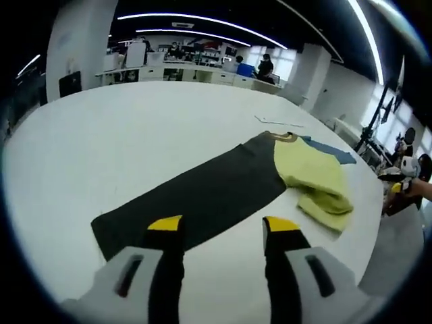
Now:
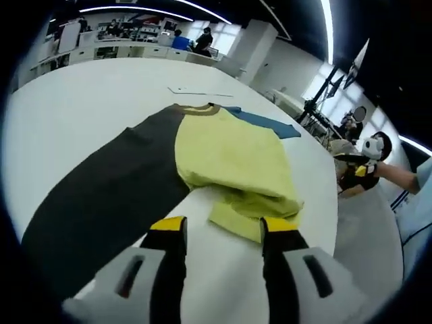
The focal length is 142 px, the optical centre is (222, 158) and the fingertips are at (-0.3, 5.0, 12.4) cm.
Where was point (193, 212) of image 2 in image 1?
[287, 200]
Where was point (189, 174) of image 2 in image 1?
[287, 177]
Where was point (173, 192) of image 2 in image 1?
[277, 188]
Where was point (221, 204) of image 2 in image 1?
[304, 198]
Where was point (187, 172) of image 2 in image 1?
[286, 176]
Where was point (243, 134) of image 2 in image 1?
[314, 157]
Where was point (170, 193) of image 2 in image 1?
[275, 188]
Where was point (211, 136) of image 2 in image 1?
[295, 156]
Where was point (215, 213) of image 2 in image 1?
[301, 202]
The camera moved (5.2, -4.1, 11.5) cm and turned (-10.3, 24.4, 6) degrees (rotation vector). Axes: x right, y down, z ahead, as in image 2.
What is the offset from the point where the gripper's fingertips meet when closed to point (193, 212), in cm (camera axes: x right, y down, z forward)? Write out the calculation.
Match in image 1: (287, 200)
Lens distortion: noticeable, but triangulation still works here
With the camera's turn undone = (287, 200) rotated by (10.3, -24.4, -6) degrees = (224, 167)
Parallax in y = 167 − 212 = -45 px
Pixels from centre = 167 − 158 = 9 px
Depth = (focal length × move down − pixels from centre × move ahead) / parallax = (142 × (-4.1) − 9 × 11.5) / (-45) = (-582.2 − 103.5) / (-45) = -685.7 / (-45) = 15.2 cm
Right of the camera ≈ -3.3 cm
Down from the camera ≈ 6.1 cm
From the fingertips = (right, down, depth) − fingertips = (-3.3, 6.1, 15.2) − (-0.3, 5.0, 12.4) = (-3.0, 1.1, 2.8) cm
Would closing now pinch that exact spot? no
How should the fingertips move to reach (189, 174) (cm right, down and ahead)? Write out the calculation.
Match in image 1: (287, 177)
Lens distortion: too large to triangulate
Depth by eye ≈ 17.3 cm
Right of the camera = (x − centre x) × depth / focal length = (189 − 222) × 17.3 / 142 = -4.0 cm
Down from the camera = (y − centre y) × depth / focal length = (174 − 158) × 17.3 / 142 = 1.9 cm
From the fingertips = (right, down, depth) − fingertips = (-4.0, 1.9, 17.3) − (-0.3, 5.0, 12.4) = (-3.7, -3.1, 4.9) cm
Would closing now pinch that exact spot? no
